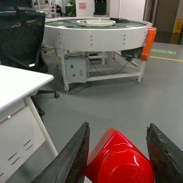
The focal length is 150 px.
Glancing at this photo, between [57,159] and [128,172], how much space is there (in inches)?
1.25

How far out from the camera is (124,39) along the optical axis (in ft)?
5.877

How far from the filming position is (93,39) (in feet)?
5.659

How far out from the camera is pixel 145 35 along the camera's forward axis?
6.501 feet

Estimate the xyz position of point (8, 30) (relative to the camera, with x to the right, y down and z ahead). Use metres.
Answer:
(-0.684, -0.509, 1.328)

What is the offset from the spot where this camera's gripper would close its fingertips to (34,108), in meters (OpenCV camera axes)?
(-0.340, 0.073, 0.794)

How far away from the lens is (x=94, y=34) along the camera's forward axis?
1701mm

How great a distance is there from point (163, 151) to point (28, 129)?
90.5cm

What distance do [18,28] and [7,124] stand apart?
0.958 metres

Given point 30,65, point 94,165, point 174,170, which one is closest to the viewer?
point 174,170

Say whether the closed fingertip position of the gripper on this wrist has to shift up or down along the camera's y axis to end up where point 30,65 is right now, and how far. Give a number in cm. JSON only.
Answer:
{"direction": "up", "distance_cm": 29.0}

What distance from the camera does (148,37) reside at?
2.011 meters

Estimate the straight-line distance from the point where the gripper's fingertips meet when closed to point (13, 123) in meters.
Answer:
0.812

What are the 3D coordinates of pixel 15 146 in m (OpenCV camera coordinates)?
(-0.390, 0.282, 0.804)

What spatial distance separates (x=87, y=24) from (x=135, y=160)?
7.835ft

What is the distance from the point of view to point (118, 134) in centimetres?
9.1

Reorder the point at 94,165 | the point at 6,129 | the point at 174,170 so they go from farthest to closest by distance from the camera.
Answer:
the point at 6,129, the point at 94,165, the point at 174,170

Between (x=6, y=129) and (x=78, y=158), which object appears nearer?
(x=78, y=158)

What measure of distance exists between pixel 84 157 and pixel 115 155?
0.016 m

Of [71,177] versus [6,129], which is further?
[6,129]

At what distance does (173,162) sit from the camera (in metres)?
0.062

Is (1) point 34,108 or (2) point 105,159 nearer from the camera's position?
(2) point 105,159

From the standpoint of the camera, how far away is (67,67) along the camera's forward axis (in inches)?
78.75

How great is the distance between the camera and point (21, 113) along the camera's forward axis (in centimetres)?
82.5

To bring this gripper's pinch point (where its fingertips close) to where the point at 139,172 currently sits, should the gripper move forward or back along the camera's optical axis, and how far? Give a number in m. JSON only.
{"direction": "back", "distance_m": 0.034}

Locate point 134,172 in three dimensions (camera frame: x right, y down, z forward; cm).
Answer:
(1.9, 3.6, 6.5)

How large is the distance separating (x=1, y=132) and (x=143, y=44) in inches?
74.35
